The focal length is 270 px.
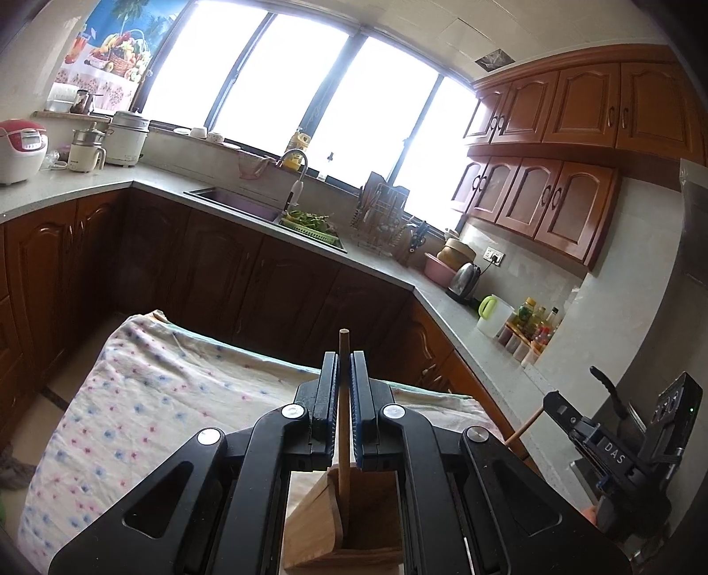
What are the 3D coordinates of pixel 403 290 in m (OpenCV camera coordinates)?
(0.297, 0.000, 1.269)

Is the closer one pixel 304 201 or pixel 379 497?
pixel 379 497

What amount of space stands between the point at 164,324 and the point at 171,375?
10.9 cm

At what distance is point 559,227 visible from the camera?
2.692 feet

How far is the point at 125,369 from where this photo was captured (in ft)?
0.93

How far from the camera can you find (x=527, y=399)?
63.3cm

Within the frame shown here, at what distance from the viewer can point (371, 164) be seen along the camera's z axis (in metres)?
1.74

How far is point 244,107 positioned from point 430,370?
6.322 ft

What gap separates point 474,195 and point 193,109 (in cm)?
198.4

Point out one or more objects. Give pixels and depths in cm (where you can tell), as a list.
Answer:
- wrinkled floral cloth (145,389): 28.3 cm
- pale stick (343,425)
- wooden box (353,528)

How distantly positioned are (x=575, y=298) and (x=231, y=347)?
1.09 m

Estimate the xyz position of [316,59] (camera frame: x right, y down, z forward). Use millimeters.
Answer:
(-170, -1612, 1394)

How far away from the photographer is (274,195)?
153.9 cm

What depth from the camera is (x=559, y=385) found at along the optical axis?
67.7cm

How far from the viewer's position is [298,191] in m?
1.45

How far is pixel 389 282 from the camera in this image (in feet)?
4.10

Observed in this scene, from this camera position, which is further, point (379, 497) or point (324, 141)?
point (324, 141)

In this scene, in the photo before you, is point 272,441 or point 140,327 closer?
point 272,441
